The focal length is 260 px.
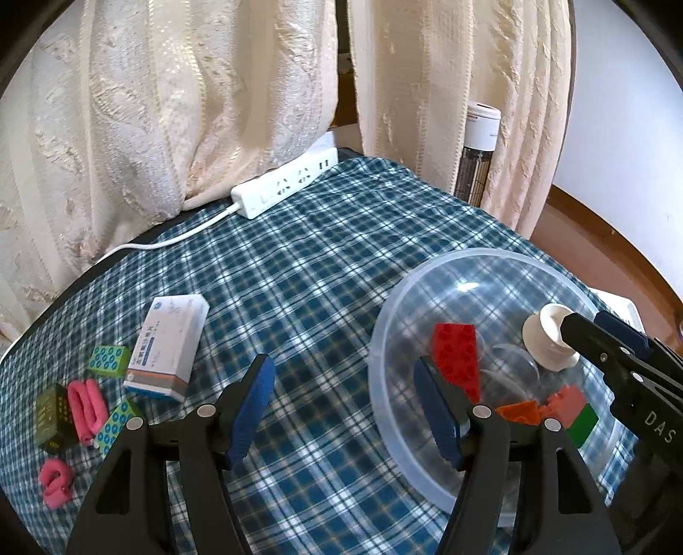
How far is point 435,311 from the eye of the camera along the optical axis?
0.213 metres

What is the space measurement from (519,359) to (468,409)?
0.146m

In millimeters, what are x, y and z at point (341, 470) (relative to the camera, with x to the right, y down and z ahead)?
(-1, 115, 138)

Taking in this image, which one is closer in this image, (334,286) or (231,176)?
(334,286)

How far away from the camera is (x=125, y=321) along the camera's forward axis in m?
0.227

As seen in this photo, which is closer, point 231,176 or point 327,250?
point 327,250

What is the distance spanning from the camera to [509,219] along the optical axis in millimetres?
1053

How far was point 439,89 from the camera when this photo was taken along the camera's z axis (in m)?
0.340

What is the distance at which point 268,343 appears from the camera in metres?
0.204

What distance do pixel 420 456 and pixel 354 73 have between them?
0.517 m

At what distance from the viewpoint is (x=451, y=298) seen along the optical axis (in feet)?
0.729

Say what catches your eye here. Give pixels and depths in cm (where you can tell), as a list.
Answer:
- red brick (456,358): 16.1 cm
- clear bowl (386,324)

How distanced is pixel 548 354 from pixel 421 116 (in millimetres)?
446

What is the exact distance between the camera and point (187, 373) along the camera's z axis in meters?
0.181

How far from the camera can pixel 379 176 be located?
38.4 centimetres

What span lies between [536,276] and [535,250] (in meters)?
0.053

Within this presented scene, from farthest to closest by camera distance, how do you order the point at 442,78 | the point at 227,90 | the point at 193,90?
the point at 442,78 → the point at 227,90 → the point at 193,90

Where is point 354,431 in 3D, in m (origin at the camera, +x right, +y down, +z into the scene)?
(0.008, 0.094, 0.156)
